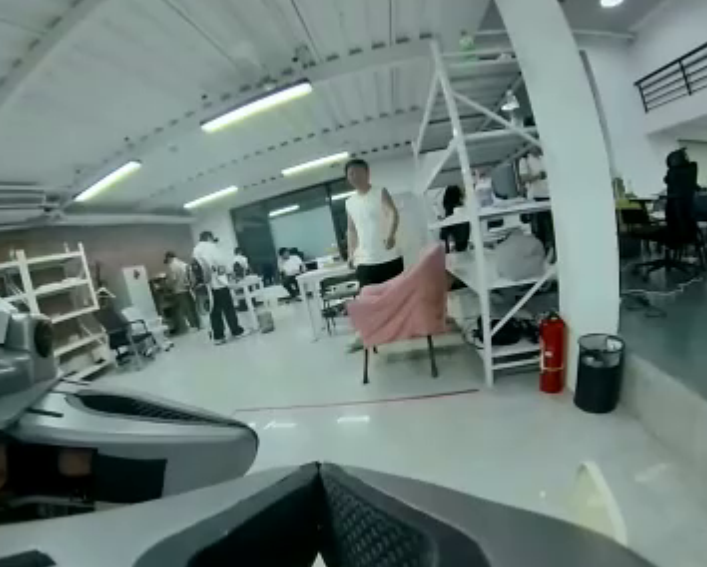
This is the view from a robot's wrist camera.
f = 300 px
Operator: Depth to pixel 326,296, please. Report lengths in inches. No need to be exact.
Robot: Looks like 139 in.
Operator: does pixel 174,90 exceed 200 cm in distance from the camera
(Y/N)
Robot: Y.
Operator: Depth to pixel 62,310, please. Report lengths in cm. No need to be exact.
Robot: About 329 cm from the camera.
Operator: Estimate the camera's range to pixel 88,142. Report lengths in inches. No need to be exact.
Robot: Roughly 99 in.
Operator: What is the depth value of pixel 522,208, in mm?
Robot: Maybe 1511 mm.
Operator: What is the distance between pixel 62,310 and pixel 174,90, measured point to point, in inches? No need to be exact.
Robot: I get 139 in.
